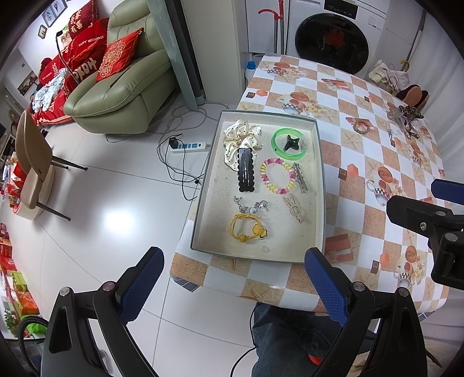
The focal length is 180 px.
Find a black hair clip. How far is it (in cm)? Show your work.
Position in the image: (245, 157)
Opposite edges: (244, 148), (246, 191)
Span in pixels = sqrt((246 - 244)^2 + (191 - 148)^2) = 43 px
True span ≈ 8.0 cm
Distance = focal length * true span / span in pixels = 180 * 8.0 / 43 = 33.5 cm
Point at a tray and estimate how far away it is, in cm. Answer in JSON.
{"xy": [289, 238], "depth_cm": 29.1}
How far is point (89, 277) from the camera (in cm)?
82.8
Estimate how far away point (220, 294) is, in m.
0.77
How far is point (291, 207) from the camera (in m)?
0.30
